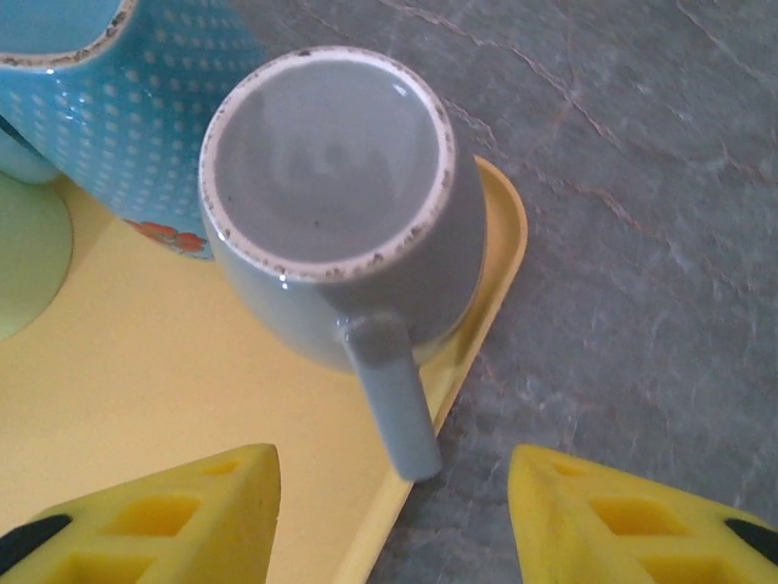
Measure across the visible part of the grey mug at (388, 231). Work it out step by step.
Real size ≈ 5.8 cm
Opposite edges: (276, 334), (470, 158)
Size in pixels = √((470 − 276)² + (334 − 158)²) = 262 px
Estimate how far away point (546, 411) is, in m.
0.18
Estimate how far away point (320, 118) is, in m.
0.10
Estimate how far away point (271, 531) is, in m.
0.09
